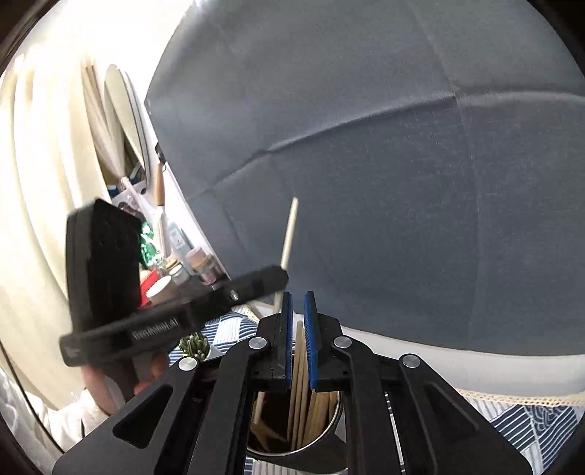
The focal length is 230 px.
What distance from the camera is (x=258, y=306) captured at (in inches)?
22.91

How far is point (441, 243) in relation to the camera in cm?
17.8

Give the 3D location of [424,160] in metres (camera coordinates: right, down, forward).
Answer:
(0.108, -0.067, 0.151)

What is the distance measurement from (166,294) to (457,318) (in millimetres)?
659

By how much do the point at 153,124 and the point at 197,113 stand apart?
0.841 feet

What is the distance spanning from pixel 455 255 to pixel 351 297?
6.67 inches

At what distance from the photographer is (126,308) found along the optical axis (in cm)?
12.6

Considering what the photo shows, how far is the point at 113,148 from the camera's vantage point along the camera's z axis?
87.4cm

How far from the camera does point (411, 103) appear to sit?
0.427 ft

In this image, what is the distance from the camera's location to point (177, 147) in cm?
41.0

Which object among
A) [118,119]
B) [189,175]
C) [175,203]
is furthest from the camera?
[118,119]

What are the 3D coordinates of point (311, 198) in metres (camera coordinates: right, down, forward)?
(0.023, -0.052, 0.256)

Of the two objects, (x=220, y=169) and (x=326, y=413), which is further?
(x=220, y=169)

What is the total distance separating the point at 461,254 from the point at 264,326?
189 mm

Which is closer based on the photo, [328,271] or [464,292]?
[464,292]

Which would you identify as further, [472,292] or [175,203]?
[175,203]

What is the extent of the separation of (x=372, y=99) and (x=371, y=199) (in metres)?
0.096

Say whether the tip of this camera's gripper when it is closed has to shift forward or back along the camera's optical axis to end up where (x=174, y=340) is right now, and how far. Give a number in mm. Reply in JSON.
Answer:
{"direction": "back", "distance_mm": 33}

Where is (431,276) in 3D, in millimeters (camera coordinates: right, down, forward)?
(149, 35, 204)

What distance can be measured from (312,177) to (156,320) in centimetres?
20.3

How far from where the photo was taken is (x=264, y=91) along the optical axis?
20.7 centimetres

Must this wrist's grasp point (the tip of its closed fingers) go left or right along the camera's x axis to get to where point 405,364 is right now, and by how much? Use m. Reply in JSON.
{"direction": "right", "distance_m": 0.037}

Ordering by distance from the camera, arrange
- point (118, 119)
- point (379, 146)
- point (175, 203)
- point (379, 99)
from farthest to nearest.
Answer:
point (118, 119) → point (175, 203) → point (379, 146) → point (379, 99)

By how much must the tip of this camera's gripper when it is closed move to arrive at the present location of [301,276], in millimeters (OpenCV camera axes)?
(15, 18, 237)

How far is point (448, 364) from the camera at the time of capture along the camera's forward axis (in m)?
0.229

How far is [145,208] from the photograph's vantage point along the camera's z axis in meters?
0.964

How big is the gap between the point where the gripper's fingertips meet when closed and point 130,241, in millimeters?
139
